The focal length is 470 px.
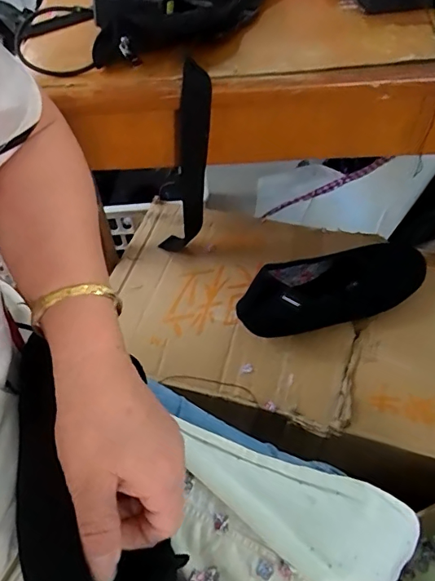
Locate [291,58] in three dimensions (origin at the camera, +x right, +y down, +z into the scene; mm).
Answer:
(74, -238, 486)

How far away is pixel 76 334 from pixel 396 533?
28.0cm

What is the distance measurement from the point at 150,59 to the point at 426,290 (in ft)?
1.48

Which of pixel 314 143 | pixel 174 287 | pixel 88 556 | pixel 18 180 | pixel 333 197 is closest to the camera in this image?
pixel 88 556

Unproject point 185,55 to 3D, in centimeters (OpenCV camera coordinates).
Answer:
(-3.5, -24.6, 49.0)

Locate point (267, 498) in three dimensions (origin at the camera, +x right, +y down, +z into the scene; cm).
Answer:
(3.7, 15.7, 35.2)

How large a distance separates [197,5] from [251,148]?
156mm

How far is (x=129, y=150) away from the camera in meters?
0.54

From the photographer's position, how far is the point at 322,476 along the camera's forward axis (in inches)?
14.71

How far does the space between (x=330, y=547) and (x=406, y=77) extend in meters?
0.43

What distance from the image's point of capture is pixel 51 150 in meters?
0.32

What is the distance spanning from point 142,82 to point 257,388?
0.38 m

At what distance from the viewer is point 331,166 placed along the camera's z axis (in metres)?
1.05

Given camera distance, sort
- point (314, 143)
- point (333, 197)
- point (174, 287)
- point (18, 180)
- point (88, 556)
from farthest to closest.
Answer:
1. point (333, 197)
2. point (174, 287)
3. point (314, 143)
4. point (18, 180)
5. point (88, 556)

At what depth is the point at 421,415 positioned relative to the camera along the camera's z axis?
55.0 cm

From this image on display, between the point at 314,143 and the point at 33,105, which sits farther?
the point at 314,143

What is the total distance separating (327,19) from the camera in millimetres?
537

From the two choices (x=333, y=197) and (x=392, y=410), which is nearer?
(x=392, y=410)

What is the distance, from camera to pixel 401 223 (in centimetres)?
99.2

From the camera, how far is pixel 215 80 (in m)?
0.48

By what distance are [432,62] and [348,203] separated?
54.5 centimetres

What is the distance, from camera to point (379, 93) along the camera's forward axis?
1.587 ft

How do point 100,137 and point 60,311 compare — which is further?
point 100,137
